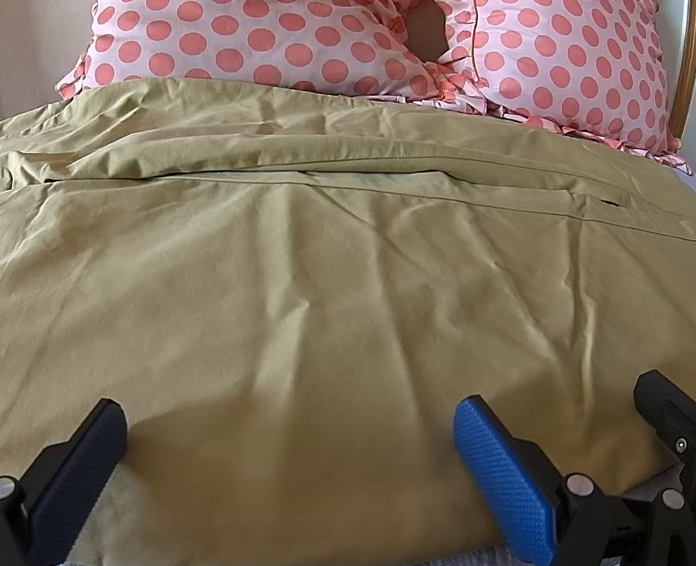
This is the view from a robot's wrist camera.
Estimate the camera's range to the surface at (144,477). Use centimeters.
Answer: Approx. 9.4cm.
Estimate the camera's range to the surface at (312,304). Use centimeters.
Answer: Approx. 15.8cm.
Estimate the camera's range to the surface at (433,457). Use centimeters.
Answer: Approx. 11.1cm.
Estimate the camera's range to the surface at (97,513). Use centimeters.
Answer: Approx. 8.1cm.
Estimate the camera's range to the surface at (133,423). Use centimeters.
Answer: Approx. 10.7cm.
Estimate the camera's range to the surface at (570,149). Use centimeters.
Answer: Approx. 35.7cm.
